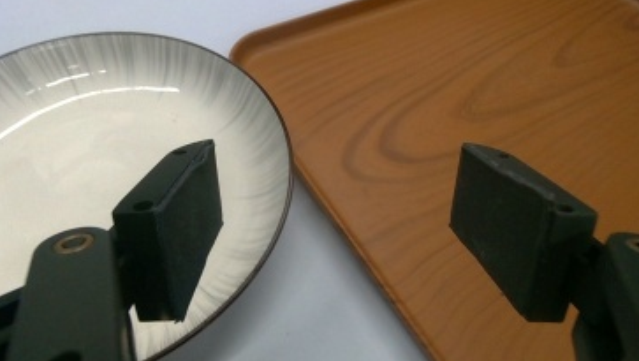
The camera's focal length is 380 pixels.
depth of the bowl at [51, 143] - 20.0 cm
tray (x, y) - [483, 80]
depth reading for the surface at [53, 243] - 7.1 cm
